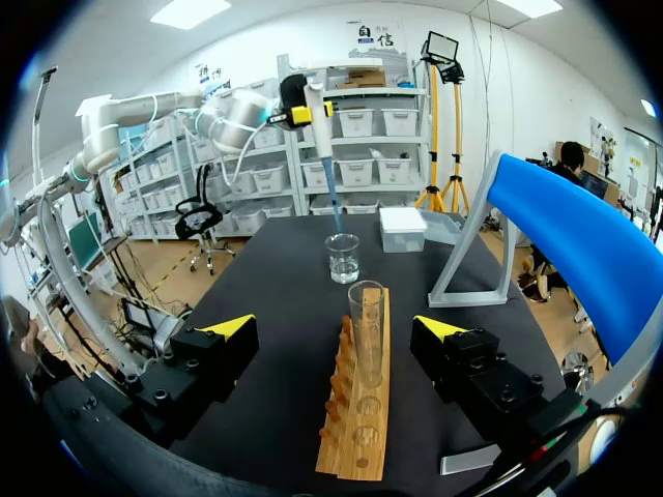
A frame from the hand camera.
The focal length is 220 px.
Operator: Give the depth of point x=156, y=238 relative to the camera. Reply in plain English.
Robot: Around 8.4 ft.
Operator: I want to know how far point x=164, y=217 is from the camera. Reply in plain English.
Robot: Point x=164, y=217 sits about 7.9 ft away.
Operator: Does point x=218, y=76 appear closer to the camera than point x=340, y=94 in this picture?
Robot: Nope.
